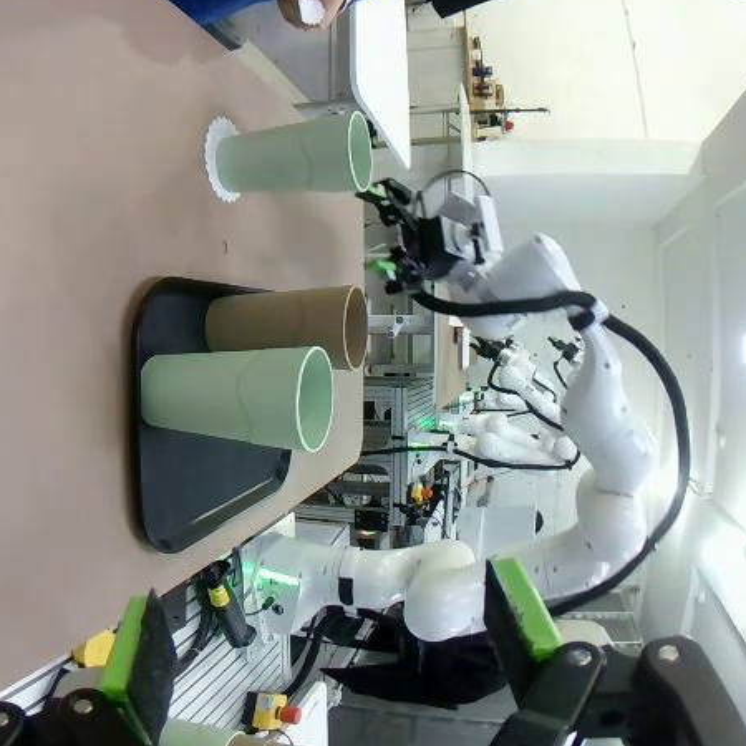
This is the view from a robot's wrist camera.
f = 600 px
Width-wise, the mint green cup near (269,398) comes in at 6.8 cm.
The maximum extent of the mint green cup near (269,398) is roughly 16.2 cm.
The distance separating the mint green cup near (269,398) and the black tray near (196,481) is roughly 22.1 cm.
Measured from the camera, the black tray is 60.6 cm away.
